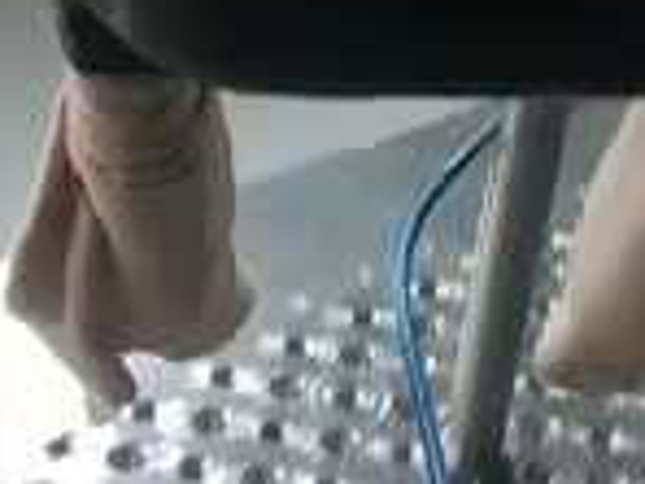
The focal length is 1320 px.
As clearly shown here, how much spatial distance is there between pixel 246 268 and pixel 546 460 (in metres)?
0.091

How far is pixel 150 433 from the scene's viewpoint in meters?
0.283

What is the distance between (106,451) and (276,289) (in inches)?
2.56

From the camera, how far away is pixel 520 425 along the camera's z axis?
0.955 ft

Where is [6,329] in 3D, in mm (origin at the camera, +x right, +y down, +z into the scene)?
(-73, 20, 306)

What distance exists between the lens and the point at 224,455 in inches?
10.98

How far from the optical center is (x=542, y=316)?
0.323 metres

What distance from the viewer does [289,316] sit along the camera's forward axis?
316 mm

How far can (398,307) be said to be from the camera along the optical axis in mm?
319

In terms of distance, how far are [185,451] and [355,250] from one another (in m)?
0.081

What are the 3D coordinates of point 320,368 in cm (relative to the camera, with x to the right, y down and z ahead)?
(0.0, 2.9, 30.2)

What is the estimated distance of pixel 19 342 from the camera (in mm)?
302

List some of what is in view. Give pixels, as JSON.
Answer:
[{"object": "blue cable", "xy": [416, 381]}]

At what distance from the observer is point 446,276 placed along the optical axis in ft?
1.089

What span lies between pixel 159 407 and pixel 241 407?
1.8 cm
